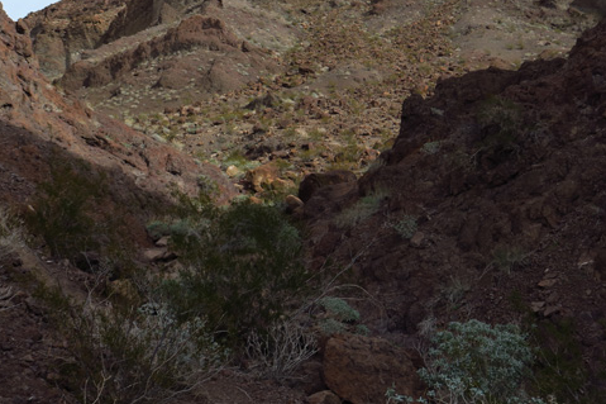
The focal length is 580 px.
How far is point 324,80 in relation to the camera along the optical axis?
2555 cm

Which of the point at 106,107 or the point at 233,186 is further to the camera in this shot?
the point at 106,107

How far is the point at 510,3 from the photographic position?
3331cm

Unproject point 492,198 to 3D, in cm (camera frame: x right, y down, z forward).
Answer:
(248, -6, 768)

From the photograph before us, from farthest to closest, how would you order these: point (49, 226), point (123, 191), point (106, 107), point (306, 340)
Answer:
point (106, 107), point (123, 191), point (49, 226), point (306, 340)

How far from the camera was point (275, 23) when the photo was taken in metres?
33.6

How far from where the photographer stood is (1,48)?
1143cm

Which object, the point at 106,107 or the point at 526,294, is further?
the point at 106,107

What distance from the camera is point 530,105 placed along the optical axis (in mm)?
8569

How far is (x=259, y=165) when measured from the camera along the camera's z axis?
17.7 m

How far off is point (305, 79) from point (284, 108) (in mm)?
4332

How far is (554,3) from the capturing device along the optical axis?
32542 millimetres

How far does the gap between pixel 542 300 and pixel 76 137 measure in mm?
9726

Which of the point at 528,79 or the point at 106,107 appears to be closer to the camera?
the point at 528,79

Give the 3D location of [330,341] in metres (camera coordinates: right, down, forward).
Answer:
(0.23, 1.18, 4.98)

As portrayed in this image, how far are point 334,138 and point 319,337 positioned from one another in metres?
14.5

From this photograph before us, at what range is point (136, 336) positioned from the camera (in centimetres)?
337

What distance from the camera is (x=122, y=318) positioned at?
3.67 metres

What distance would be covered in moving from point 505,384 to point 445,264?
2.68 metres

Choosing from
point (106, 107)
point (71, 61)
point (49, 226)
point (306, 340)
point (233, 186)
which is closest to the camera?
point (306, 340)

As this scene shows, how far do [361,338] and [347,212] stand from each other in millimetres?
4929

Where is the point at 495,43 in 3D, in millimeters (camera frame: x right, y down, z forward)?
(9446, -7813, 28553)

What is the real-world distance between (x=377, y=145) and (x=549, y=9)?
1945 centimetres
